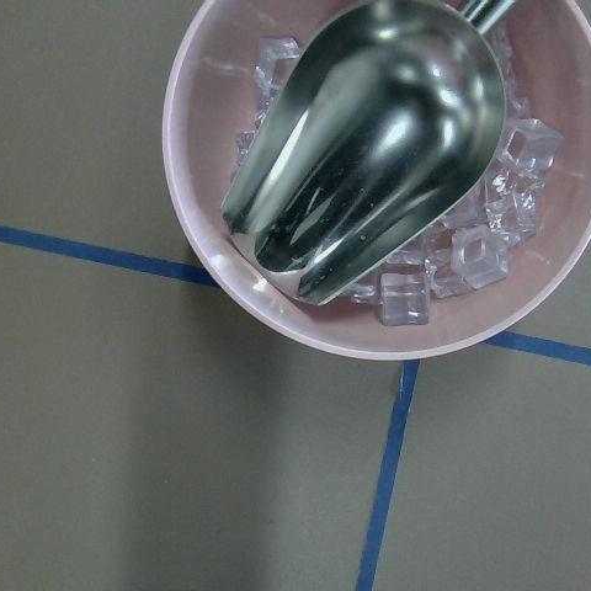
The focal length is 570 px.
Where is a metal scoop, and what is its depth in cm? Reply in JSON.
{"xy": [381, 129], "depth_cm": 26.1}
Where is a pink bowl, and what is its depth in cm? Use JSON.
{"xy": [560, 68], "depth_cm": 27.5}
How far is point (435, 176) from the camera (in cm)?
26.1
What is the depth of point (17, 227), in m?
0.35
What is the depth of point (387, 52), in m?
0.25
